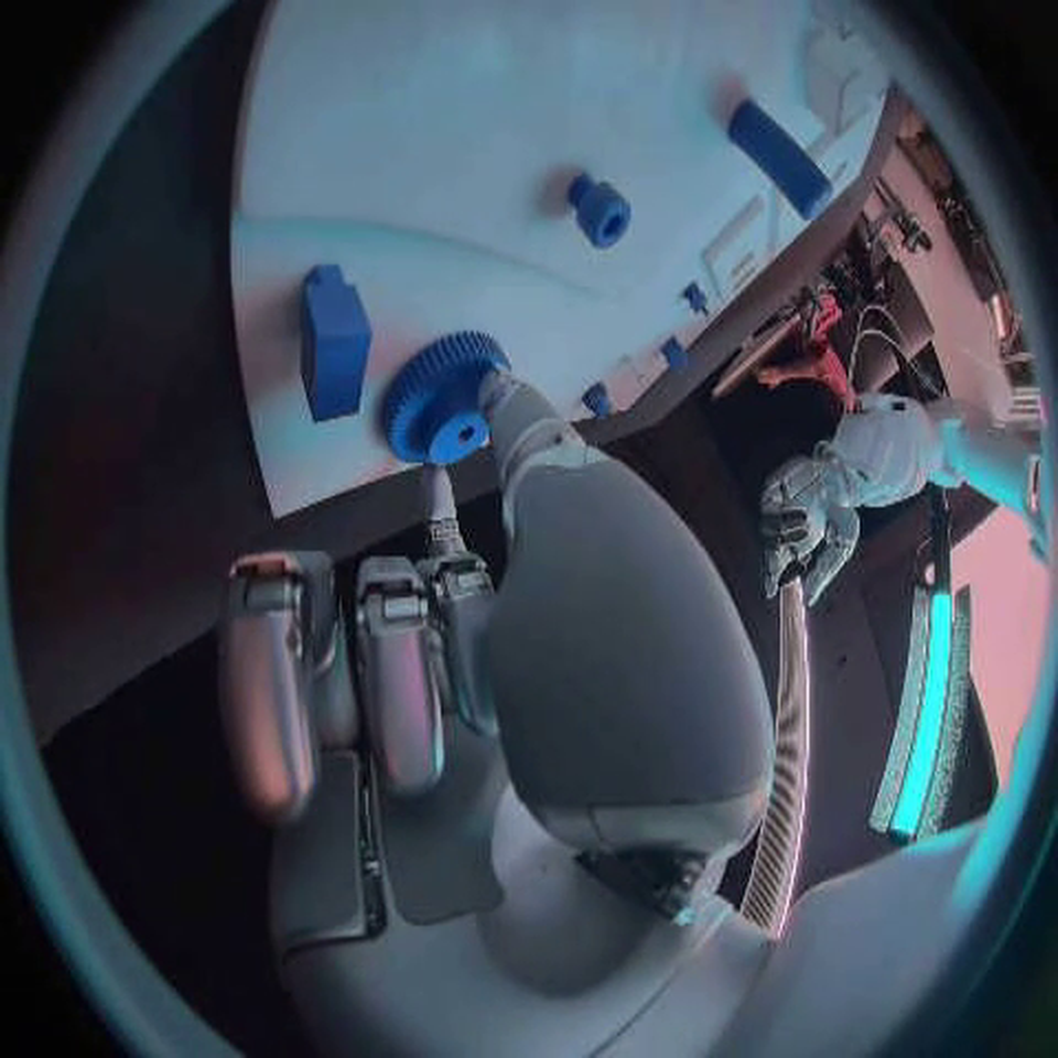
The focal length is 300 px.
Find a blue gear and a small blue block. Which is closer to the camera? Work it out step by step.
Blue gear: pixel (430, 413), depth ≈ 11.2 cm
Small blue block: pixel (336, 331), depth ≈ 5.0 cm
Depths: 5.0 < 11.2
Closer: small blue block
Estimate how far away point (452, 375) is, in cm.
10.6
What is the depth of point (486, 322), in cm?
10.6
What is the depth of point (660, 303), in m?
0.172
